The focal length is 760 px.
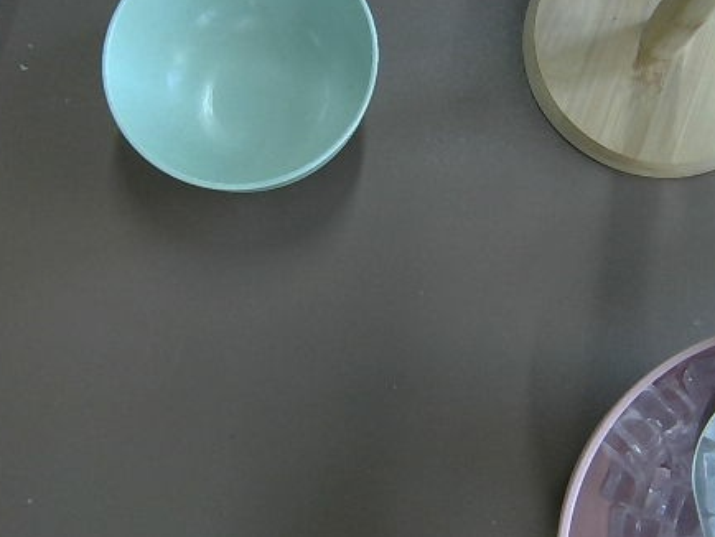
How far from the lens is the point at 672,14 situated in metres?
0.361

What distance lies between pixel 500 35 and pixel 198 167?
0.184 m

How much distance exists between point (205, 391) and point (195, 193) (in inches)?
4.22

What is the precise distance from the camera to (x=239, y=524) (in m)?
0.395

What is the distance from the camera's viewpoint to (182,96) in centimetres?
41.4

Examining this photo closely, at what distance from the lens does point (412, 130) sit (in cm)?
42.0

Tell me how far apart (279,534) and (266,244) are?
0.491ft

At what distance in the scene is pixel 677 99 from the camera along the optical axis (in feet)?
1.314

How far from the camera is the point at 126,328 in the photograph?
0.414 metres

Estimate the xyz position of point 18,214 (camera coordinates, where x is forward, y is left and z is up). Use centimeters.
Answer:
(42.7, 18.5, 3.0)

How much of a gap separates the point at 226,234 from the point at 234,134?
55 millimetres

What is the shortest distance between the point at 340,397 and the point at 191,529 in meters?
0.099

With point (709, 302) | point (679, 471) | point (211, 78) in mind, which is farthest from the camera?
point (211, 78)

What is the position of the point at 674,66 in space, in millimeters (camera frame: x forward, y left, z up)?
(403, -173, 110)

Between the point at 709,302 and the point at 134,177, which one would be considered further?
the point at 134,177

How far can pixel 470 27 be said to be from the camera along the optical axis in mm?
427

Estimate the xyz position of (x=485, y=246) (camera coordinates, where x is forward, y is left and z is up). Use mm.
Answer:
(408, -69, 12)

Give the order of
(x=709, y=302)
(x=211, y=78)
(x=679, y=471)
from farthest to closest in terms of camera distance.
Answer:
1. (x=211, y=78)
2. (x=709, y=302)
3. (x=679, y=471)

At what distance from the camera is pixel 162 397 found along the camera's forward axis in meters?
0.407

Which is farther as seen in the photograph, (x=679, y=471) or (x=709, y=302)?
(x=709, y=302)

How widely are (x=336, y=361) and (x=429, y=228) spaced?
8.7 cm

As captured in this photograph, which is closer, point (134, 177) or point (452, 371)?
point (452, 371)

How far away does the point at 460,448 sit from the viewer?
393 millimetres
